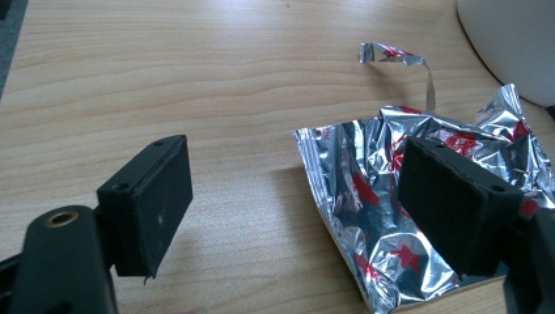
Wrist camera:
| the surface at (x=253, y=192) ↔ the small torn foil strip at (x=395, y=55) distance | 16.5 cm |
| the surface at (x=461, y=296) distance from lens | 14.1 cm |
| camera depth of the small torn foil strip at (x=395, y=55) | 22.5 cm |
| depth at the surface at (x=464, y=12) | 28.3 cm |
